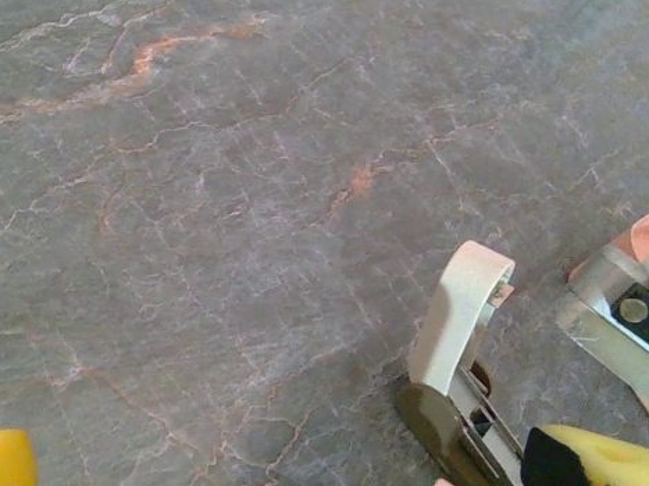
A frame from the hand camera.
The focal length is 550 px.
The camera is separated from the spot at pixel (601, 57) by 485 millimetres.
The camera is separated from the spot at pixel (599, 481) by 76 millimetres.
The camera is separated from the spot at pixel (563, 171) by 362 millimetres.
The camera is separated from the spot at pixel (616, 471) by 76 millimetres.
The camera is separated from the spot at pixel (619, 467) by 77 millimetres.
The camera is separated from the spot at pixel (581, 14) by 512 millimetres.
